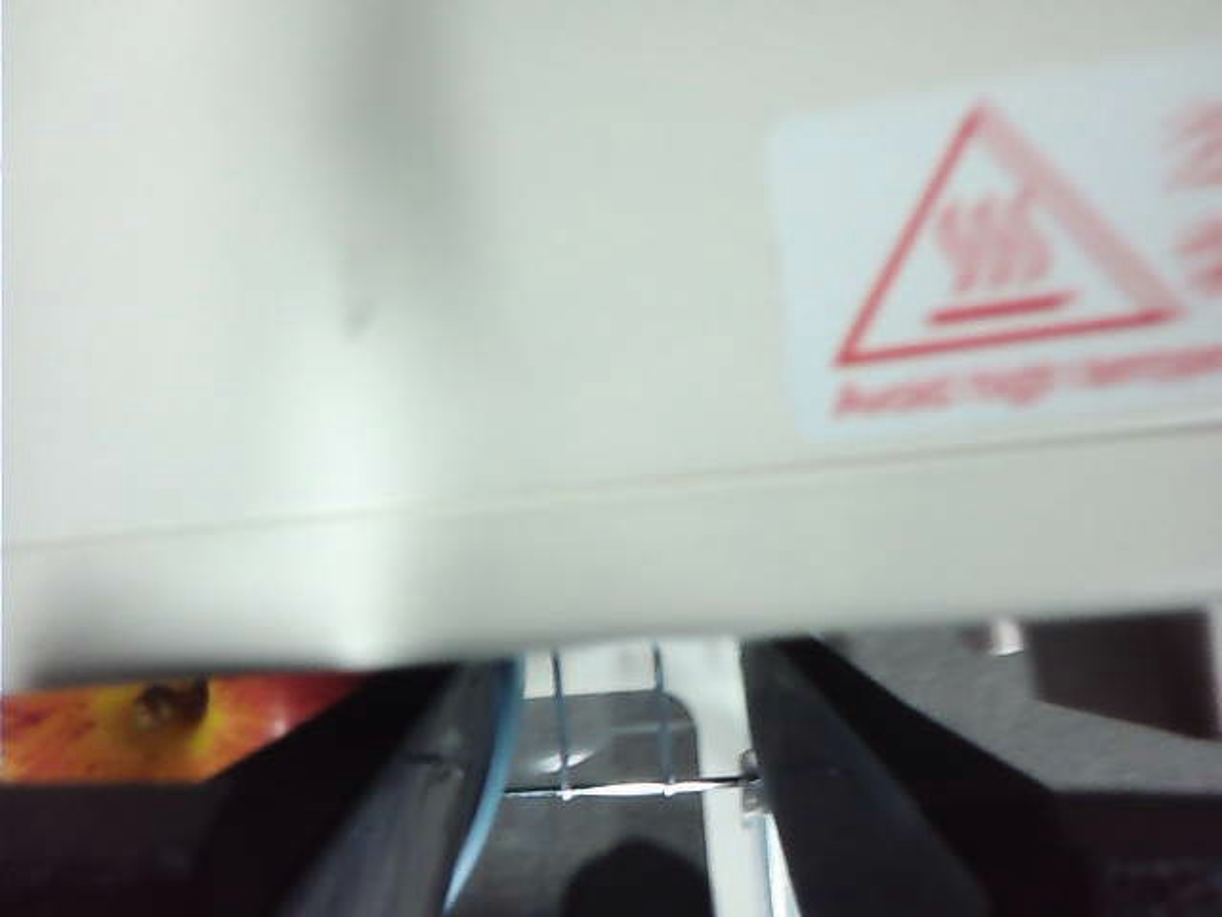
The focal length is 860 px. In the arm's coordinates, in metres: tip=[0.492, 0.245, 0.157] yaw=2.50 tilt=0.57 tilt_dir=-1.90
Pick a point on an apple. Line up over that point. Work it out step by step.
Apple: at (115, 726)
Where the gripper would land: (625, 622)
Gap right in the picture ≈ -0.077 m
Gap up in the picture ≈ -0.017 m
Picture right, in the arm's axes = (cos(yaw), sin(yaw)) = (cos(2.50), sin(2.50)) = (-0.801, 0.598)
Picture up, in the arm's axes = (-sin(yaw), cos(yaw)) = (-0.598, -0.801)
Move = gap right · picture right + gap up · picture up = -0.077 · (-0.801, 0.598) + (-0.017) · (-0.598, -0.801) = (0.072, -0.032) m
Target = tip + move = (0.492, 0.245) + (0.072, -0.032) = (0.564, 0.213) m
Distance to move = √(0.072² + (-0.032)²) = 0.079 m
Lined up already (within 0.02 m)? 0.079 ≥ 0.02, so no
